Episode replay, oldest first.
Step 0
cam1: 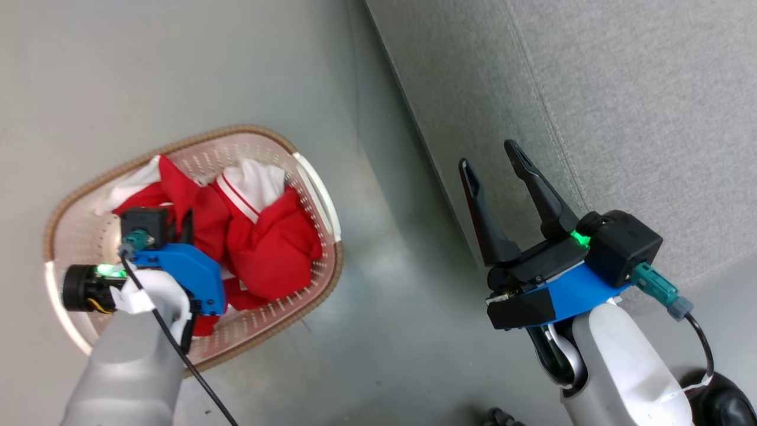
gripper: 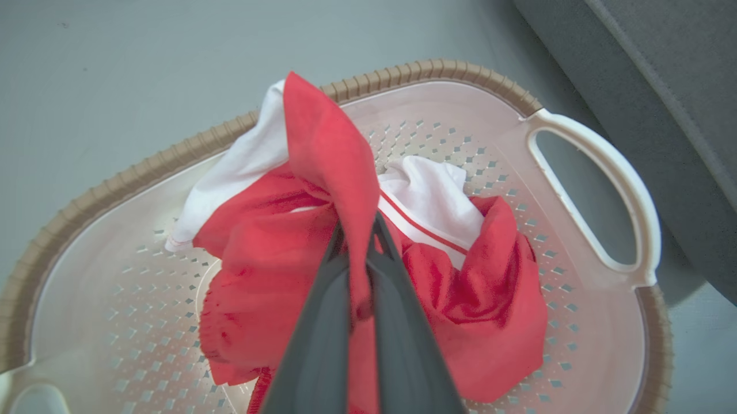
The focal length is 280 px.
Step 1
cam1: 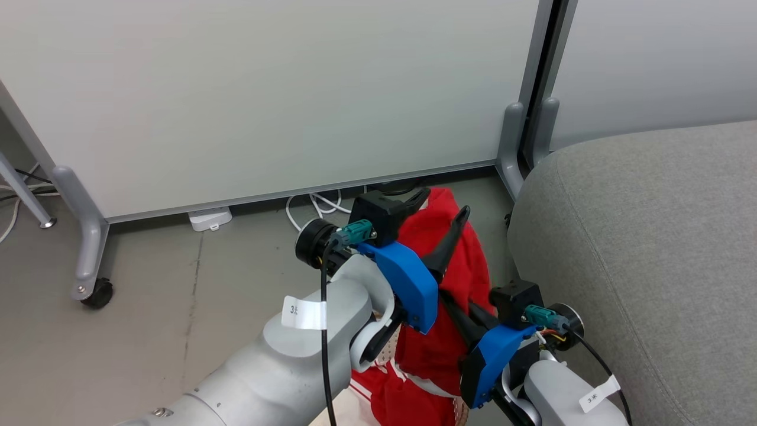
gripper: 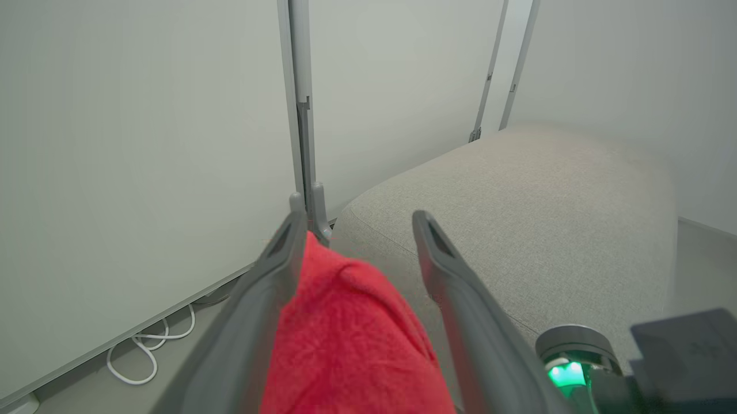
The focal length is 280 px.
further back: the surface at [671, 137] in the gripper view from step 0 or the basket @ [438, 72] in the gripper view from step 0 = The surface at [671, 137] in the gripper view from step 0
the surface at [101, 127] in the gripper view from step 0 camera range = 28.6cm
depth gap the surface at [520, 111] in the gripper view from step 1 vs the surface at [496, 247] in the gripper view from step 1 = 87.3cm
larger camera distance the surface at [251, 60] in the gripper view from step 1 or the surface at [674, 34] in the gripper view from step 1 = The surface at [674, 34] in the gripper view from step 1
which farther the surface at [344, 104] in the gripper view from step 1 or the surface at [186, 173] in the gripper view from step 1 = The surface at [344, 104] in the gripper view from step 1
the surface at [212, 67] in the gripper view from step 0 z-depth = 31.7cm
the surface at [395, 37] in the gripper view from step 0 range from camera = 35.6cm
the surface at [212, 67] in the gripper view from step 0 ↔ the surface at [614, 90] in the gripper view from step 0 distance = 43.2cm
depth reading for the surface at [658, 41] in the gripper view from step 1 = 88.9cm
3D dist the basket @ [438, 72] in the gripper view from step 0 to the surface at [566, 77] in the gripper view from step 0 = 31.9cm
